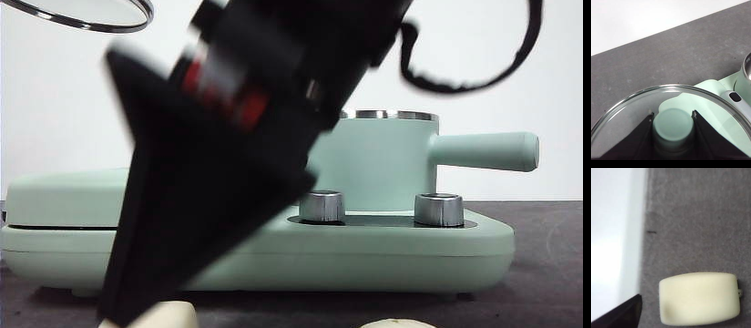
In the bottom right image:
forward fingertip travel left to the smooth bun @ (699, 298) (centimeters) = 1
